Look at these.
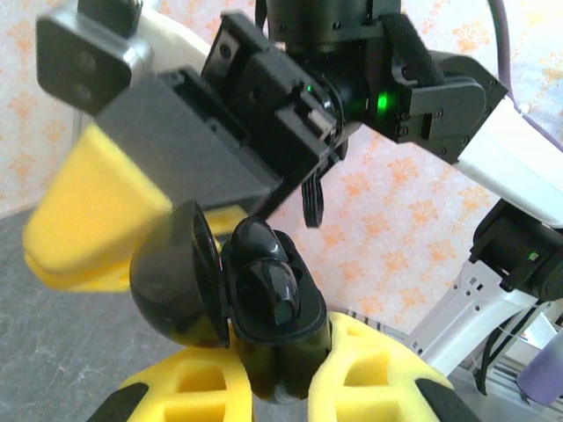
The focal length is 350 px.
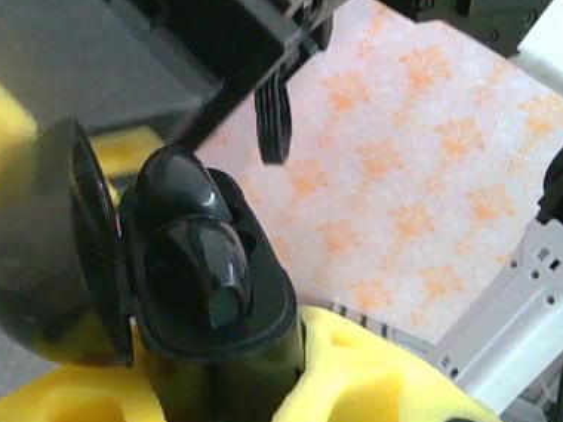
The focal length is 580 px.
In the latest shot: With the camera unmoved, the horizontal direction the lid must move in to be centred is right.
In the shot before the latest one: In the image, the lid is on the left.
